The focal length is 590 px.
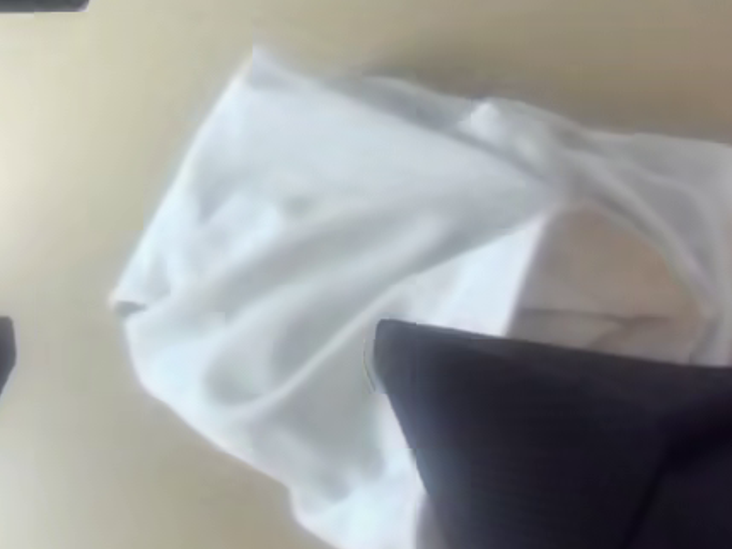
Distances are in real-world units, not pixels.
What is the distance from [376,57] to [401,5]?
0.042 meters

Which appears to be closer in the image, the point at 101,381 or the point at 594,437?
the point at 594,437

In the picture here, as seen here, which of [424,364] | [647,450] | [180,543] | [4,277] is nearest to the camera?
[647,450]

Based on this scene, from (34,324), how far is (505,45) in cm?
33.9

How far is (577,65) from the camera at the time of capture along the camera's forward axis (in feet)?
0.958

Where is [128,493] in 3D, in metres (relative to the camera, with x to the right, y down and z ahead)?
(-0.119, 0.122, 0.282)

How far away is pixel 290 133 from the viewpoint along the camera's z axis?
0.785 feet

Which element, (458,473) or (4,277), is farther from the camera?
(4,277)

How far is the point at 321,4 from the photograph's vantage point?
357 mm

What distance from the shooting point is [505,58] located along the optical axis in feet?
1.002

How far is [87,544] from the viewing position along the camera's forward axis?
0.277 metres

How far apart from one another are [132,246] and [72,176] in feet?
0.294

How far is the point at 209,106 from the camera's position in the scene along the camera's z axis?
1.166 ft

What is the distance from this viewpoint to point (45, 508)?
29.0cm

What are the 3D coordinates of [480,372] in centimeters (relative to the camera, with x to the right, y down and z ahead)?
(1.7, 1.4, 8.1)

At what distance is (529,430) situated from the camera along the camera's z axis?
72 millimetres

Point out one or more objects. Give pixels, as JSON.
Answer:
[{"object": "shirt", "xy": [335, 239]}]

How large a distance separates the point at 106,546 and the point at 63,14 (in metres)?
0.456
